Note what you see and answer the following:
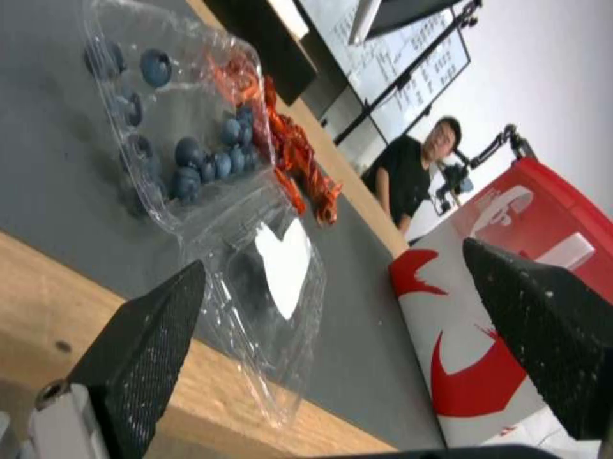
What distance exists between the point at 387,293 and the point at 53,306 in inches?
20.00

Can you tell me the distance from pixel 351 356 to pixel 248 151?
194mm

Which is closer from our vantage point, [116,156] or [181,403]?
[181,403]

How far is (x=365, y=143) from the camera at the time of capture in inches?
128.41

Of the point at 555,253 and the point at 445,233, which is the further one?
the point at 445,233

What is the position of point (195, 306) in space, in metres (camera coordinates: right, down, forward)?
(-0.039, 0.020, 0.112)

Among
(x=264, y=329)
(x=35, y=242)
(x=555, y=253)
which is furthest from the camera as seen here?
(x=555, y=253)

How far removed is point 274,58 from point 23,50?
0.45m

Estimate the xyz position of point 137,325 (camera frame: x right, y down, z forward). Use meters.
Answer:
(-0.044, 0.018, 0.081)

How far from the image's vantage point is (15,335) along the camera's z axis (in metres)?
0.12

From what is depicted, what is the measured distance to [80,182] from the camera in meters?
0.17

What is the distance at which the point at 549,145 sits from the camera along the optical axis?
297.0 cm

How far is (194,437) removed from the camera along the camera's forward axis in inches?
6.44

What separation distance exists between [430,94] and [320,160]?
2.57m

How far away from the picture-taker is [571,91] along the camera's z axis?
9.076 ft

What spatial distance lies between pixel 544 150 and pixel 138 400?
3.83m

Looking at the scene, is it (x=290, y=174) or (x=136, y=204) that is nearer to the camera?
(x=136, y=204)

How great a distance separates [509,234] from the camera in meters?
0.47

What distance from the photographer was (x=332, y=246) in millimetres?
443

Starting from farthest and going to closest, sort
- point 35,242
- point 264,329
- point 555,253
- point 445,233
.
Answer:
point 445,233 > point 555,253 > point 264,329 > point 35,242

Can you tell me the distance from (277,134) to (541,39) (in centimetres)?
322.9

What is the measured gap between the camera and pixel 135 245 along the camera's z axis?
0.579 ft

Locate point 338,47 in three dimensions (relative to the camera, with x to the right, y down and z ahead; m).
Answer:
(0.279, -1.118, 2.475)
